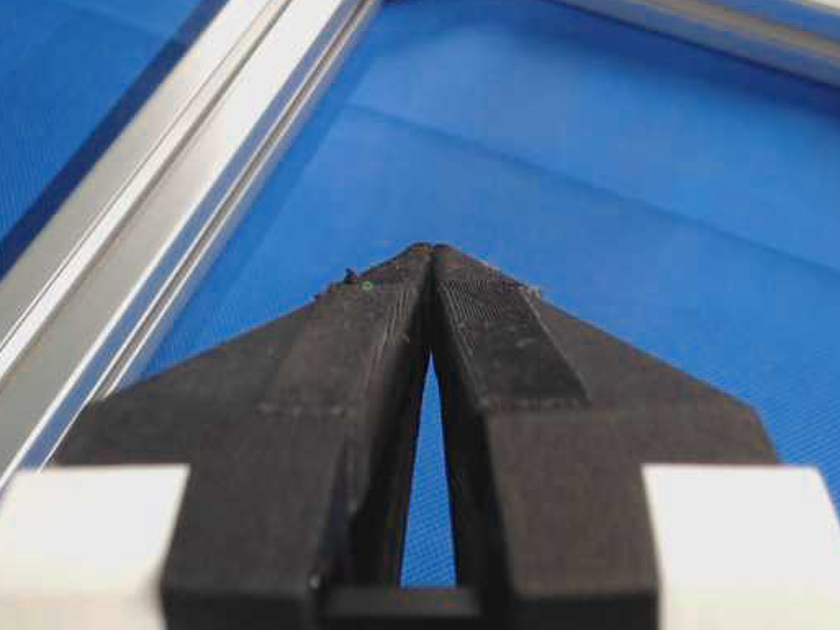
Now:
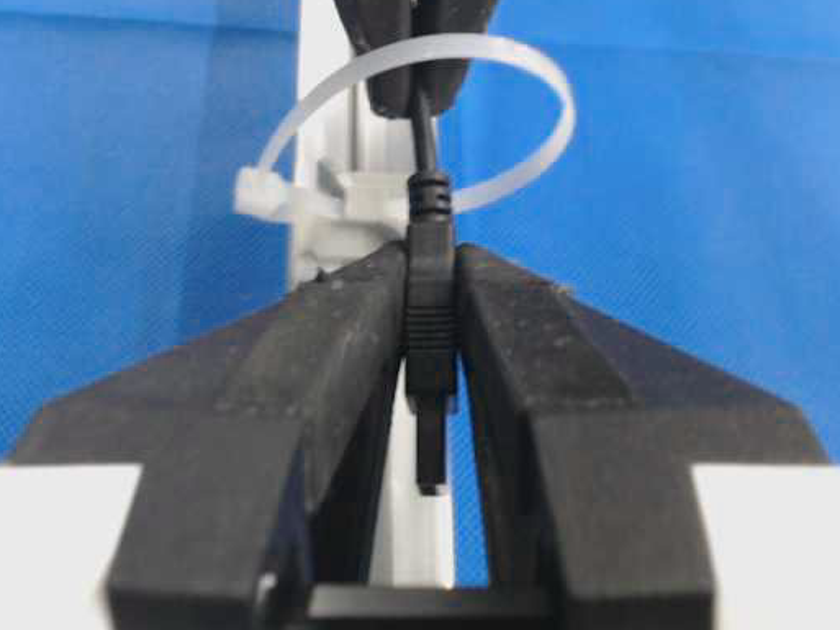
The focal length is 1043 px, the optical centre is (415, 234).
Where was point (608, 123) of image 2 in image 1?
out of view
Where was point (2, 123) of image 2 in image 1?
out of view
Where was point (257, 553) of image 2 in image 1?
on the gripper
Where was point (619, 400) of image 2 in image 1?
on the gripper
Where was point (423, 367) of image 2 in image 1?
moved
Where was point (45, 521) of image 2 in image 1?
on the gripper
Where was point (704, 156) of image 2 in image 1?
out of view
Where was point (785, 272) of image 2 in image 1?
out of view
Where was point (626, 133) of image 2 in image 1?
out of view
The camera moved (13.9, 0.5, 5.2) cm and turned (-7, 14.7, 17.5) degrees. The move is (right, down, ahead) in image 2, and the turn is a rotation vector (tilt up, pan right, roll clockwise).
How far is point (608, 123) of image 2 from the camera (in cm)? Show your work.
Same point in image 1: out of view, so can't triangulate
Depth by eye: about 26.0 cm
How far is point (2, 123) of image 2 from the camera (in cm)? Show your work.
Same point in image 1: out of view, so can't triangulate
Depth by eye: about 24.0 cm
